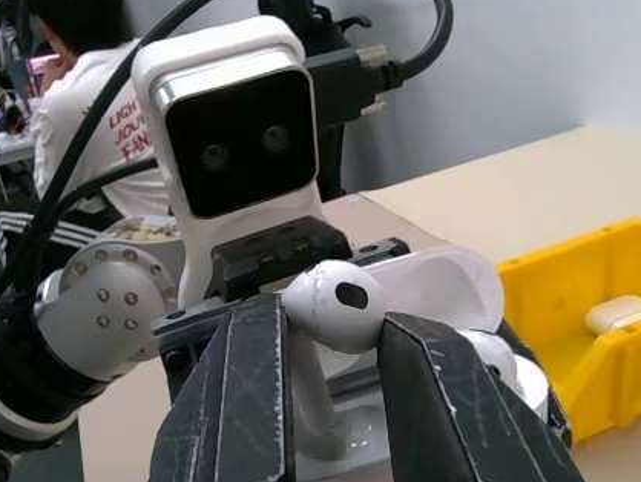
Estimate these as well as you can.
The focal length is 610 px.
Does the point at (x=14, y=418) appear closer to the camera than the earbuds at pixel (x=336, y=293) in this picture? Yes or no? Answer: No
